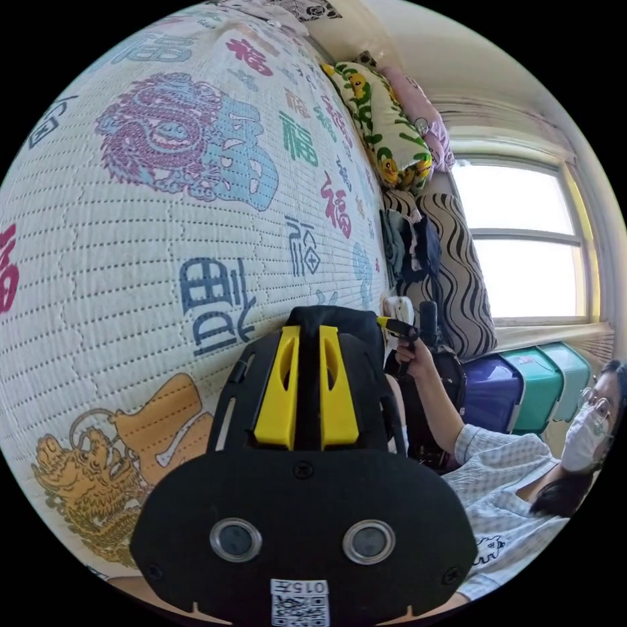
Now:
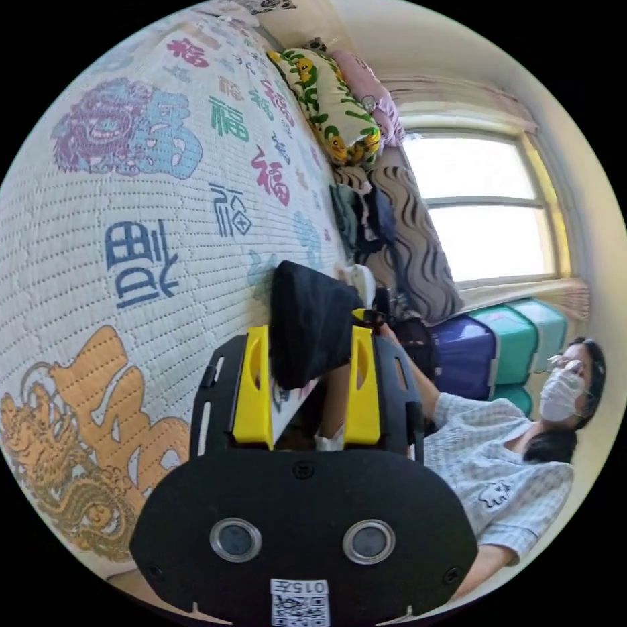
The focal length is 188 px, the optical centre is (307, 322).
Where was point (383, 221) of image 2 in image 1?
[430, 252]
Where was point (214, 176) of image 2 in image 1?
[290, 208]
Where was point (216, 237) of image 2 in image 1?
[290, 277]
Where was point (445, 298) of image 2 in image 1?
[480, 336]
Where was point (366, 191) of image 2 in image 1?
[416, 219]
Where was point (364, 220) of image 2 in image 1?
[412, 250]
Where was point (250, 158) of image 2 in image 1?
[319, 186]
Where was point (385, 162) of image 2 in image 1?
[435, 188]
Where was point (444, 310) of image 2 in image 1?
[477, 348]
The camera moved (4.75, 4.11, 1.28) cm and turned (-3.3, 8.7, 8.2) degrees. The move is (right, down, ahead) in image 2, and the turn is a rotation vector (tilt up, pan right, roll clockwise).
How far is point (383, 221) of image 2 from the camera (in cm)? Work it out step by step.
Match in image 1: (430, 252)
Lens distortion: too large to triangulate
Depth by eye ~ 79.6 cm
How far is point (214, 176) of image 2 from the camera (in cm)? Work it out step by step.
Match in image 1: (290, 208)
Lens distortion: too large to triangulate
Depth by eye ~ 18.4 cm
